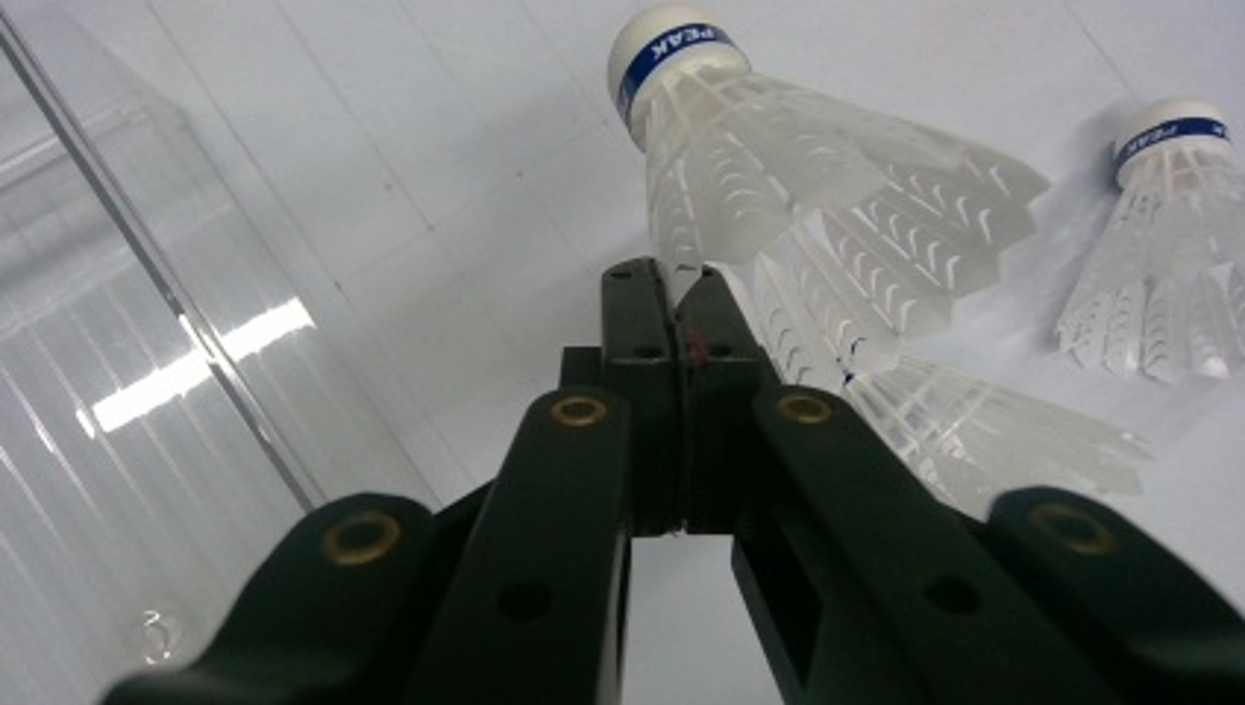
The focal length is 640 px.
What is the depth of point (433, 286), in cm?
17.7
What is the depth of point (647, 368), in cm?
8.8
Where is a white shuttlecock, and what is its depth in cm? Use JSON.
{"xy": [1152, 321], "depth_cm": 19.3}
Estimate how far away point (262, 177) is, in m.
0.176
